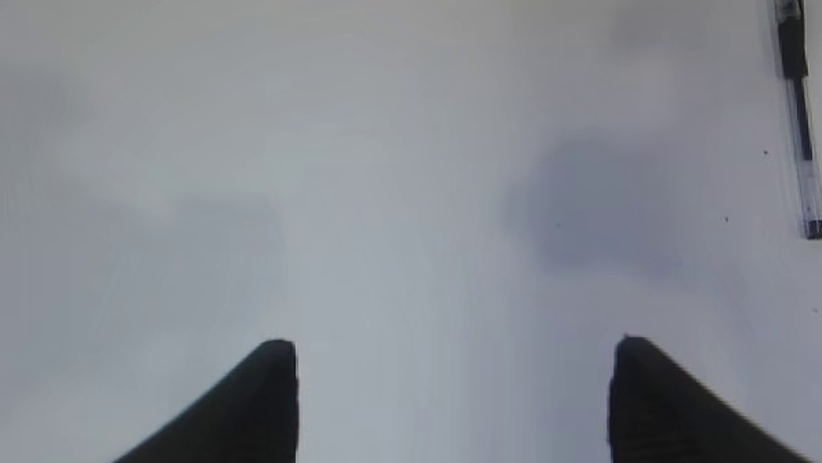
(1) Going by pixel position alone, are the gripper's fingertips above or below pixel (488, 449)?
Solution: above
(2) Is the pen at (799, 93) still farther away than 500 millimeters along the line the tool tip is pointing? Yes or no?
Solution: no
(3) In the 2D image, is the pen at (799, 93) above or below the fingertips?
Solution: above
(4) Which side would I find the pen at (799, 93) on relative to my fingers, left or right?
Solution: right
